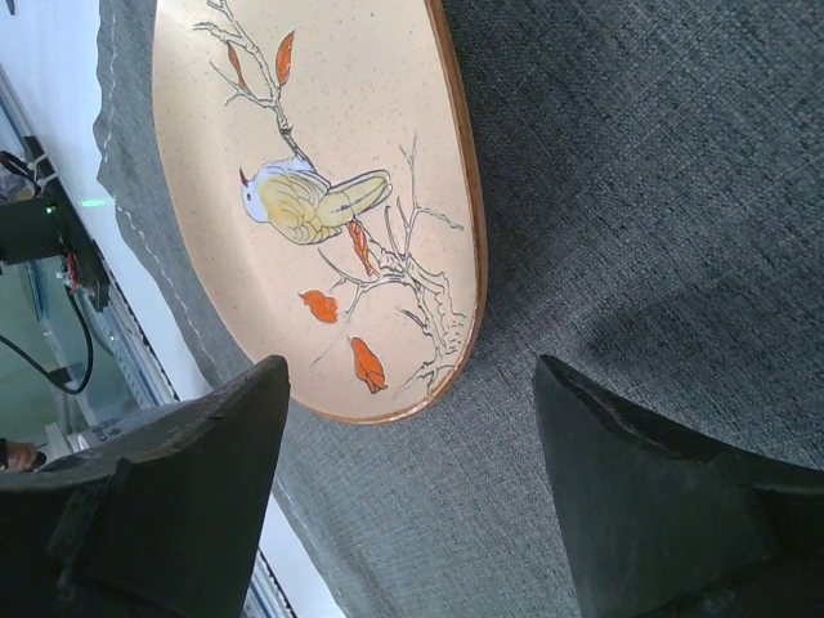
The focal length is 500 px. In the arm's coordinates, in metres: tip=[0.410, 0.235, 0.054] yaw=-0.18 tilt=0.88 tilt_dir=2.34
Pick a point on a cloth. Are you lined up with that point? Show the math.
Cloth: at (650, 144)
Where the gripper would land, going straight down: (449, 345)
Error right in the picture ≈ 0.043 m
Error up in the picture ≈ 0.064 m
Picture right, in the arm's axes = (cos(yaw), sin(yaw)) = (cos(-0.18), sin(-0.18)) = (0.984, -0.179)
Picture up, in the arm's axes = (-sin(yaw), cos(yaw)) = (0.179, 0.984)
Move = error right · picture right + error up · picture up = 0.043 · (0.984, -0.179) + 0.064 · (0.179, 0.984) = (0.054, 0.055) m
Target = tip + move = (0.410, 0.235) + (0.054, 0.055) = (0.464, 0.290) m
Distance to move = √(0.054² + 0.055²) = 0.077 m
Lined up (within 0.02 m)? 0.077 ≥ 0.02, so no
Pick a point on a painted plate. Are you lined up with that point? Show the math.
Painted plate: at (313, 122)
Where the gripper would land, going straight down: (449, 345)
Error right in the picture ≈ -0.079 m
Error up in the picture ≈ 0.062 m
Picture right, in the arm's axes = (cos(yaw), sin(yaw)) = (cos(-0.18), sin(-0.18)) = (0.984, -0.179)
Picture up, in the arm's axes = (-sin(yaw), cos(yaw)) = (0.179, 0.984)
Move = error right · picture right + error up · picture up = -0.079 · (0.984, -0.179) + 0.062 · (0.179, 0.984) = (-0.067, 0.075) m
Target = tip + move = (0.410, 0.235) + (-0.067, 0.075) = (0.343, 0.310) m
Distance to move = √((-0.067)² + 0.075²) = 0.101 m
Lined up (within 0.02 m)? 0.101 ≥ 0.02, so no
